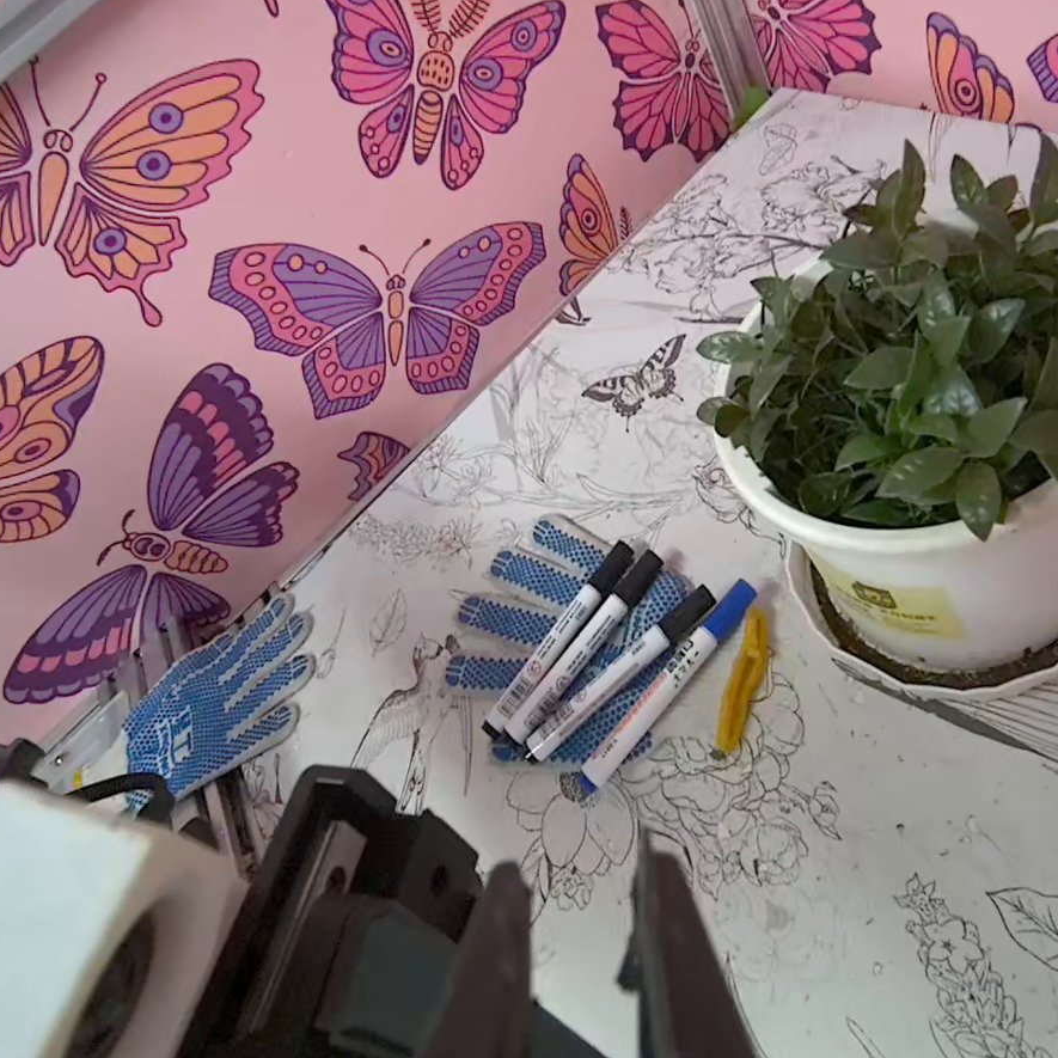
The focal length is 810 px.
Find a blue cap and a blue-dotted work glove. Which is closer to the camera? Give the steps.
Blue cap: pixel (722, 623), depth ≈ 44.7 cm
Blue-dotted work glove: pixel (212, 717), depth ≈ 62.5 cm
Comparison: 44.7 < 62.5
Closer: blue cap
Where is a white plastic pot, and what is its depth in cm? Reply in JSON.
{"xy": [946, 598], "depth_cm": 33.1}
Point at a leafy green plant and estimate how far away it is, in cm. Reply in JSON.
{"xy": [929, 379], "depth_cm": 26.8}
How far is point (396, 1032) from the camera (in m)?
0.131
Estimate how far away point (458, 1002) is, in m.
0.071
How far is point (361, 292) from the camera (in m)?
0.701
